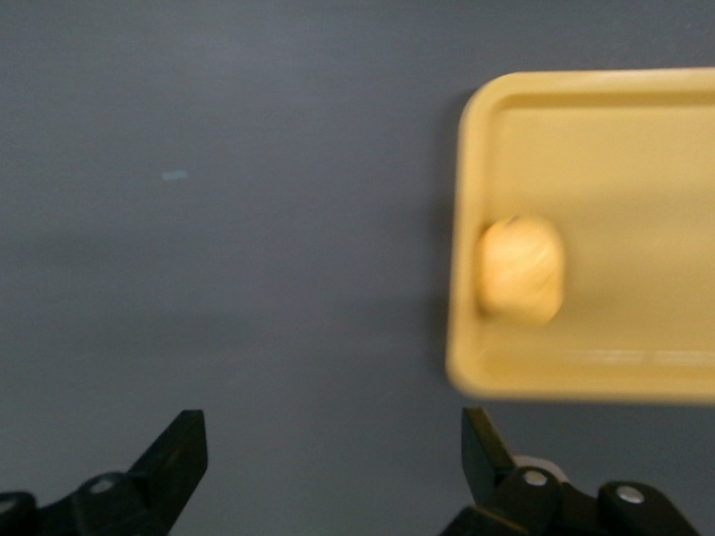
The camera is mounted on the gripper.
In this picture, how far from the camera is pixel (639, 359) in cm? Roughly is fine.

About 40 cm

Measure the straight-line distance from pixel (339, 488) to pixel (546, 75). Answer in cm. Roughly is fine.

About 44 cm

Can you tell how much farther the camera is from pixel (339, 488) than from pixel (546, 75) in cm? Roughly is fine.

About 17 cm

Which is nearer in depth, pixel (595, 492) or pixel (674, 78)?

Pixel (674, 78)

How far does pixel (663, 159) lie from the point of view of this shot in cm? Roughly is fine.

About 34 cm

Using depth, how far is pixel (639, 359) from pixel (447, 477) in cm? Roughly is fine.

About 22 cm

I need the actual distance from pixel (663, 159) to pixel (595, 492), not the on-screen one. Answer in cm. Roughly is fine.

About 34 cm

